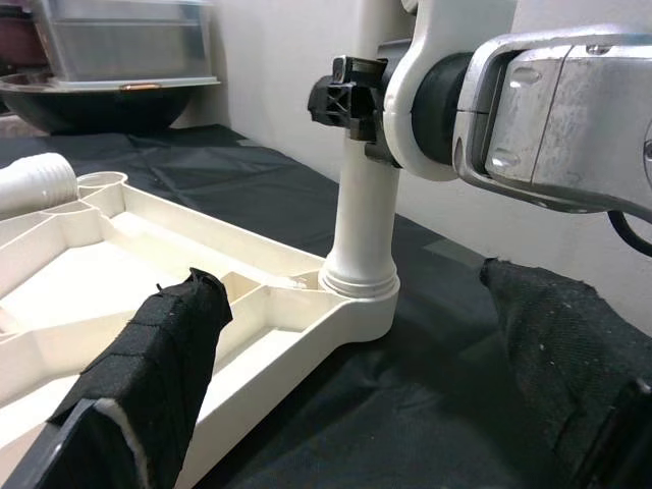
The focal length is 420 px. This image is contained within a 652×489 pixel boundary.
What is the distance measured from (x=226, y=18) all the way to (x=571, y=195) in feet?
2.488

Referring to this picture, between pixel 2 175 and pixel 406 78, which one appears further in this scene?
pixel 2 175

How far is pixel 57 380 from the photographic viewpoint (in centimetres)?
23.4

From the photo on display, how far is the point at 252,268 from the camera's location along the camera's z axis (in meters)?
0.360

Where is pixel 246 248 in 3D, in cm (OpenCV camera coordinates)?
(-7.4, 0.3, 36.4)

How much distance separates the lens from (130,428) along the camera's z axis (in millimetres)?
62

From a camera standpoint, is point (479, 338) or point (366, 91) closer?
point (366, 91)

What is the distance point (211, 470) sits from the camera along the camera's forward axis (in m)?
0.205

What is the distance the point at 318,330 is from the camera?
256mm

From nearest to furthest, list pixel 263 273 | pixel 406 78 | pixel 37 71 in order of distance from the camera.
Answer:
pixel 406 78 < pixel 263 273 < pixel 37 71

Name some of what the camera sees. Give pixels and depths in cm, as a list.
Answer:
- corner socket (369, 320): 28.6 cm

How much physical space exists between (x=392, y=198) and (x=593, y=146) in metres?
0.155

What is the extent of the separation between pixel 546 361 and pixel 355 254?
20.4 cm

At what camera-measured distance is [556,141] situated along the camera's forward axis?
0.125m

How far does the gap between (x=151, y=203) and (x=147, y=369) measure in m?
0.405

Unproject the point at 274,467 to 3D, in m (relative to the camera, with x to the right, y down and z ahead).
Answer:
(-0.028, 0.110, 0.205)

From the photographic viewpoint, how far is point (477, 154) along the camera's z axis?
154 millimetres

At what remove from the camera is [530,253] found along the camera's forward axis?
0.385 m
